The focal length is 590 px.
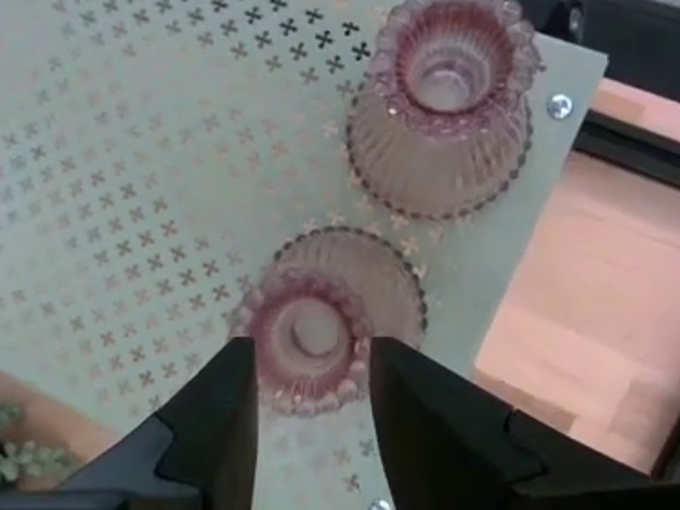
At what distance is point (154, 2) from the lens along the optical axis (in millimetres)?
247

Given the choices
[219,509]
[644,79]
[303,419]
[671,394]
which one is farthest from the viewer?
[644,79]

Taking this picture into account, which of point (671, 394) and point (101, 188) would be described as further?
point (671, 394)

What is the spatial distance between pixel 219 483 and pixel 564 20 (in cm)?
33.9

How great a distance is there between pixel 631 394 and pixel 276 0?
0.287 m

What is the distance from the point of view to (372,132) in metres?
0.209

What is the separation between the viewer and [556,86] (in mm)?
230

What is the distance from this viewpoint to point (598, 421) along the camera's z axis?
0.357m

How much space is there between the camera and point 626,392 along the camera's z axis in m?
0.355

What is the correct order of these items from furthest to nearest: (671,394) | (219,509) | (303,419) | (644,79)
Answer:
1. (644,79)
2. (671,394)
3. (303,419)
4. (219,509)

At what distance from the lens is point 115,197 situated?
0.248m

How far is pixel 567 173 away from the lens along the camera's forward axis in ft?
1.173

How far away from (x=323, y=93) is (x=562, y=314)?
20.5cm

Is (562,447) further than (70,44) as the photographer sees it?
No

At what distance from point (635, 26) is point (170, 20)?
58.0cm

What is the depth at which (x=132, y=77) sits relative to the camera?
248 millimetres

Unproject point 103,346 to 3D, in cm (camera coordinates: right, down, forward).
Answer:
(-10.3, 4.0, 24.8)

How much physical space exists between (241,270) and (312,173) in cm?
4.8

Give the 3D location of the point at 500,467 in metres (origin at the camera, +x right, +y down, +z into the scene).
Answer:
(0.017, 0.023, 0.065)

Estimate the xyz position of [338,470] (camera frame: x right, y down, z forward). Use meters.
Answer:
(-0.001, 0.085, 0.232)

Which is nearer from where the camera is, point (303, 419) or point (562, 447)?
point (562, 447)

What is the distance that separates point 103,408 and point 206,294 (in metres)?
0.070

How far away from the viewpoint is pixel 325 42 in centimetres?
23.7
